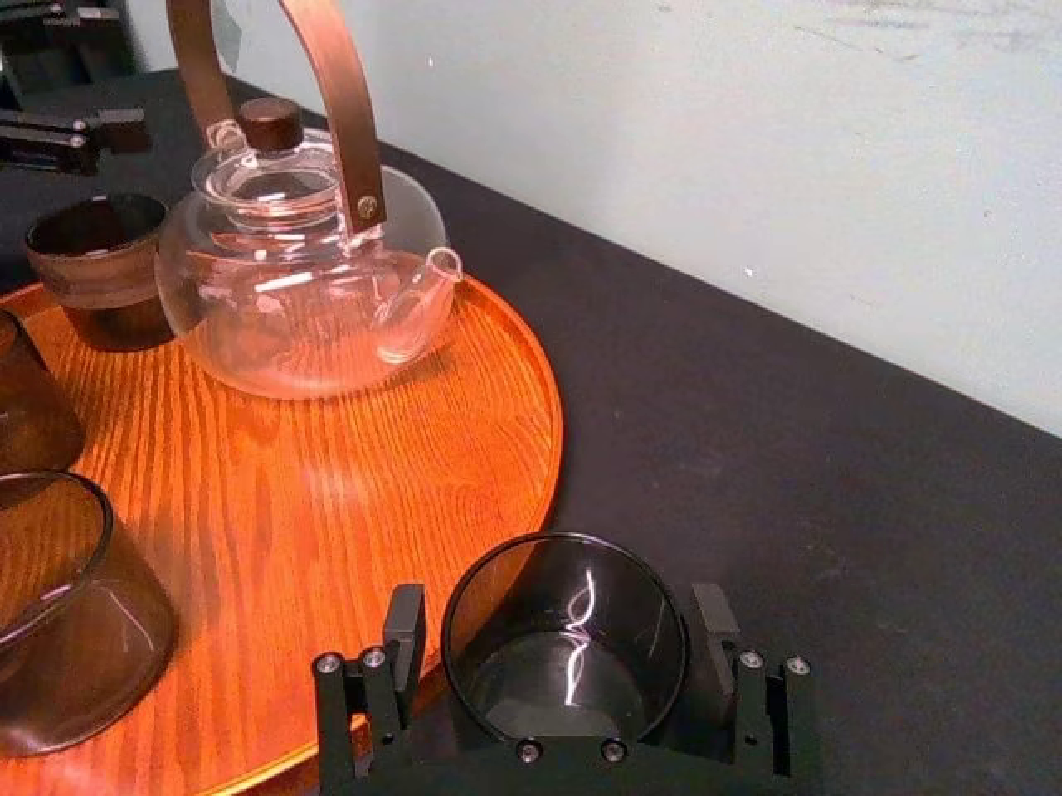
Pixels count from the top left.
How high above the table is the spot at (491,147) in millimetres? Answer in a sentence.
It's 30 mm up.
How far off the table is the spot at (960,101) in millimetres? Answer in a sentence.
Its height is 127 mm.
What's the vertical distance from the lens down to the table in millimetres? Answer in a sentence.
The camera is at 215 mm.
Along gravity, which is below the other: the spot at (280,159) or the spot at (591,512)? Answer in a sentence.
The spot at (591,512) is lower.
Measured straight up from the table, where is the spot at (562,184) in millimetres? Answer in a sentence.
Its height is 22 mm.
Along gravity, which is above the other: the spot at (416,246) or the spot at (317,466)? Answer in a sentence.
It's the spot at (416,246).
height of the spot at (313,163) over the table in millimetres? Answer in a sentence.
It's 100 mm up.
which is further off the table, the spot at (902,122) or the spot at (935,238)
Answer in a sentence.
It's the spot at (902,122).
